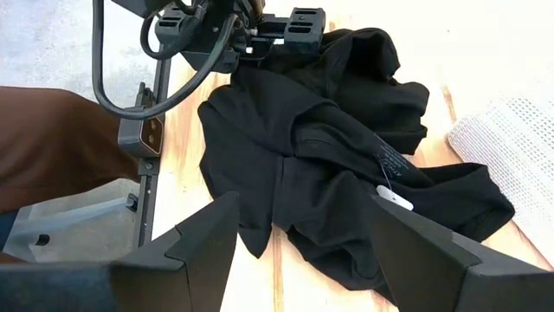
**what's the side-to-side gap from the fingers to the black garment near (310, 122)
(Unit: cm)**
2.0 cm right

